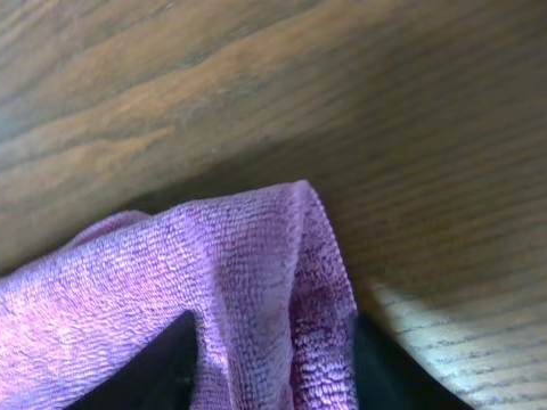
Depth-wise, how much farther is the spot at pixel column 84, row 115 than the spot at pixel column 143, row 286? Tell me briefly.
Roughly 4.3cm.
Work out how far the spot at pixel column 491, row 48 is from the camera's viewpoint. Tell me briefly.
The depth is 10.9cm.
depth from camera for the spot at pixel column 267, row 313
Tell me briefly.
About 9.5cm from the camera.
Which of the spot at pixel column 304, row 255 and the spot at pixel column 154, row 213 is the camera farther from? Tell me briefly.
The farther one is the spot at pixel column 154, row 213.
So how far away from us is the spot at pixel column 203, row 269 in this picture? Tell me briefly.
It's roughly 10.2cm from the lens.
